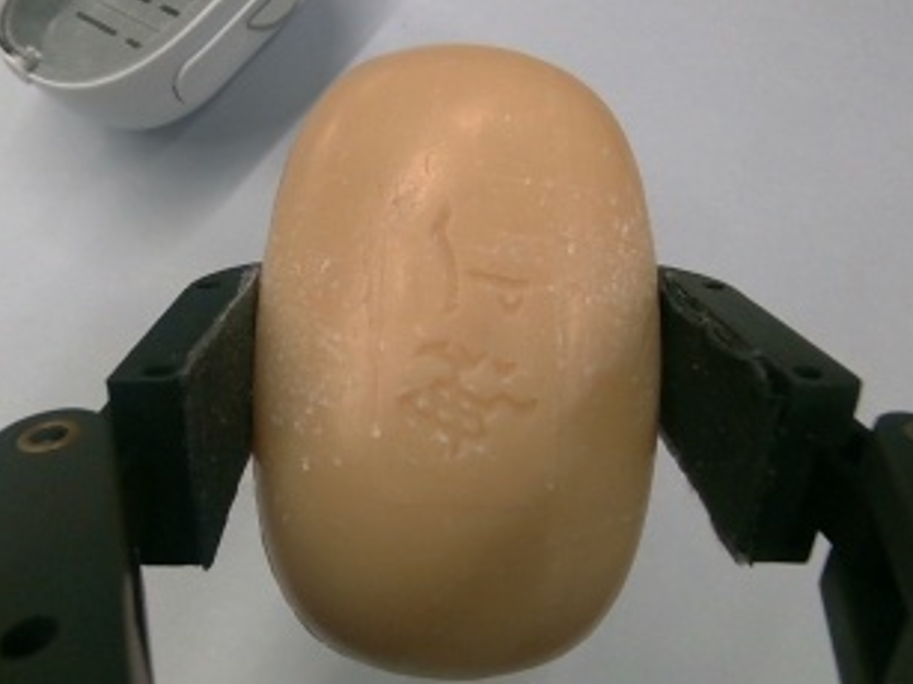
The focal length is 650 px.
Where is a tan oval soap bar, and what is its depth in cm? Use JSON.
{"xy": [459, 316], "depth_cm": 7.7}
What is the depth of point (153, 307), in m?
0.224
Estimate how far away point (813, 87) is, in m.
0.237
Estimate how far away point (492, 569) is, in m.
0.076
